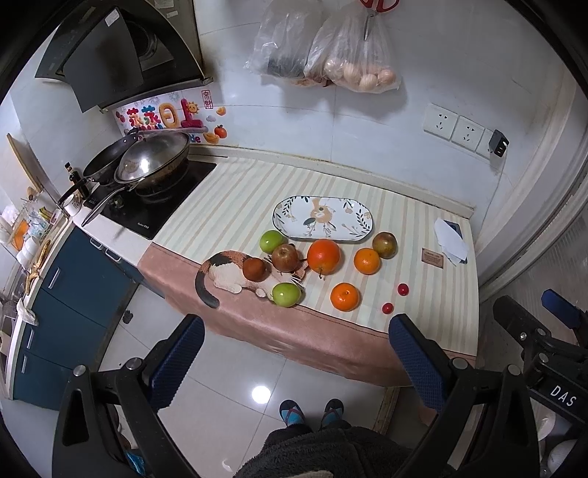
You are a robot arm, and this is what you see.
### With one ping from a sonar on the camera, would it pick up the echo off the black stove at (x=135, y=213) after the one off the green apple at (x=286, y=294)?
Yes

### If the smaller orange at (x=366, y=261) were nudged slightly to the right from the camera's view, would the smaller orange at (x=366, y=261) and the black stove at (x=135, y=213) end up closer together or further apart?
Further apart

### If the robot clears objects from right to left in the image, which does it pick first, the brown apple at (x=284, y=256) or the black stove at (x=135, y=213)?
The brown apple

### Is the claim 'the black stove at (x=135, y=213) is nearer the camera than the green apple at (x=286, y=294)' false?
Yes

